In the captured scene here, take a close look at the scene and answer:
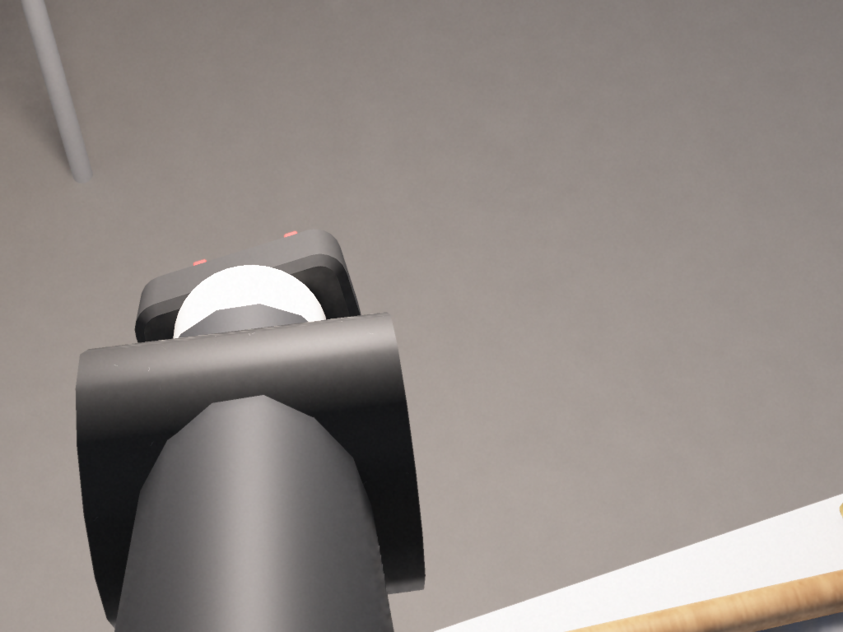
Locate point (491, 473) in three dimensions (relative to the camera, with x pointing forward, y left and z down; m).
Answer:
(1.935, -0.086, 0.195)

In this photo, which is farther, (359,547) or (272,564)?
(359,547)

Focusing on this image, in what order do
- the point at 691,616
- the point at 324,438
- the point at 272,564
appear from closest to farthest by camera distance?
the point at 272,564 → the point at 324,438 → the point at 691,616

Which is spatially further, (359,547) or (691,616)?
(691,616)

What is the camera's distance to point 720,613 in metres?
0.94

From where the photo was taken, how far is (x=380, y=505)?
47.9 cm

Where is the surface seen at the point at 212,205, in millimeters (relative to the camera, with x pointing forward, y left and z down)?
(2189, 292, -155)

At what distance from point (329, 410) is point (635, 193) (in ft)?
5.75

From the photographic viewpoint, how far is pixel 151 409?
480mm

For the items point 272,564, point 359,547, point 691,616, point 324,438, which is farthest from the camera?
point 691,616

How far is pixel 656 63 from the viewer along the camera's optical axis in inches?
91.97

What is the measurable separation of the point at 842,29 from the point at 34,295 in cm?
125.7

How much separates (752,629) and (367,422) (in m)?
0.54

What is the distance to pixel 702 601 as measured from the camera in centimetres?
95.5

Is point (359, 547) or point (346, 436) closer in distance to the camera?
point (359, 547)

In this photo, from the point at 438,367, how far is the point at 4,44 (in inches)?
34.80

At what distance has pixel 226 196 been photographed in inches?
86.54

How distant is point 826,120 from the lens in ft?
7.43

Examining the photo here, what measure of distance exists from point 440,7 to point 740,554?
61.34 inches

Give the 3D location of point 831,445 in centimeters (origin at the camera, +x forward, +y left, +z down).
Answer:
(195.2, -51.2, 16.2)

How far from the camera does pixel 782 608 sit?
947 mm

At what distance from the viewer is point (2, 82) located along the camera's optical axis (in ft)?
7.65

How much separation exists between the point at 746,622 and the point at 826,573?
63 mm
